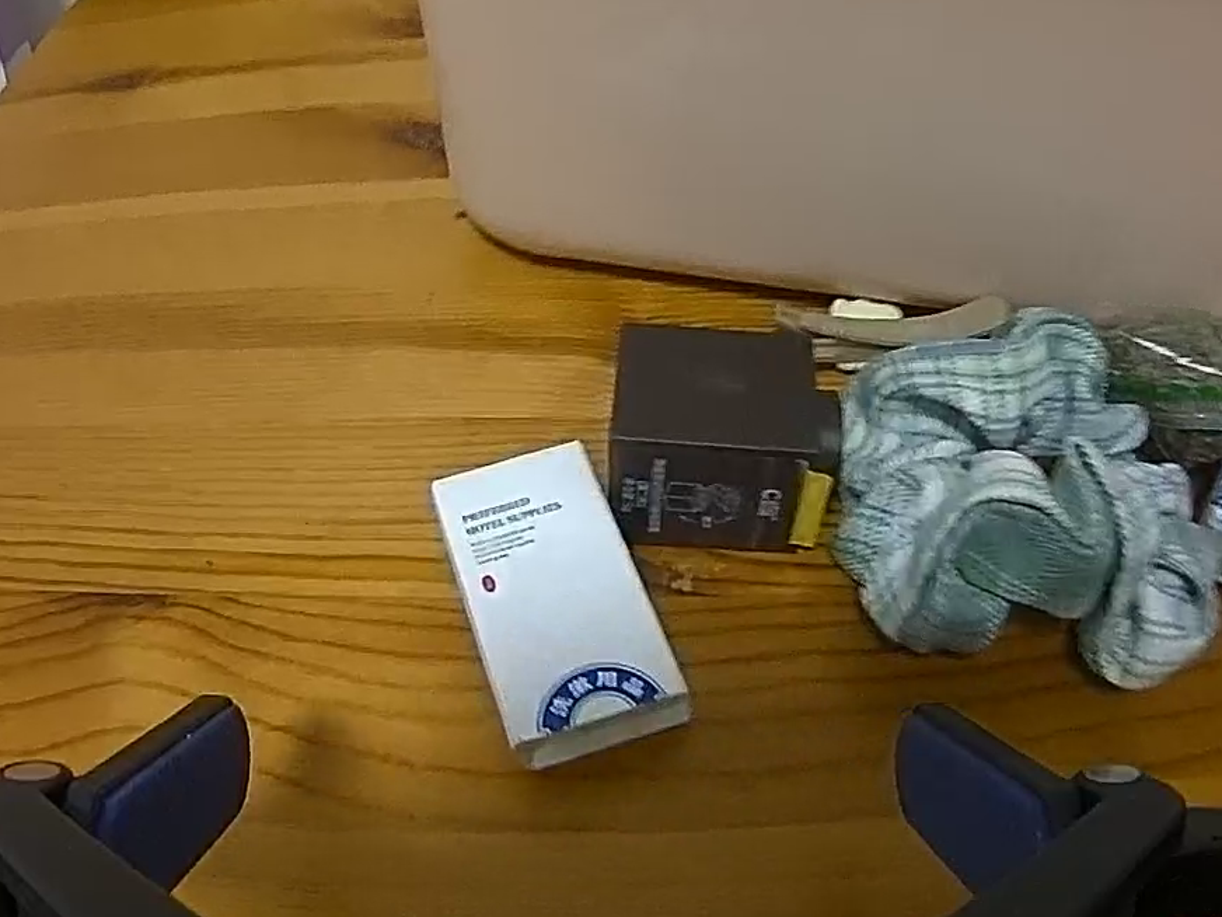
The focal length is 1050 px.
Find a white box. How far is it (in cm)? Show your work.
Location: (578, 662)
Edges: (473, 630), (638, 575)
Size in pixels = √((638 − 473)² + (630 − 575)²) = 174 px
Real size ≈ 3.2 cm
Distance from the camera = focal length × real size ÷ size in pixels = 1050 × 3.2 ÷ 174 = 19.3 cm
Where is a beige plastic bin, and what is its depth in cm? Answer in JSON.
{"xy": [788, 4], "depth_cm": 19.0}
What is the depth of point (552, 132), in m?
0.231
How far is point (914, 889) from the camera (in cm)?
16.4
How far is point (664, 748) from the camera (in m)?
0.185
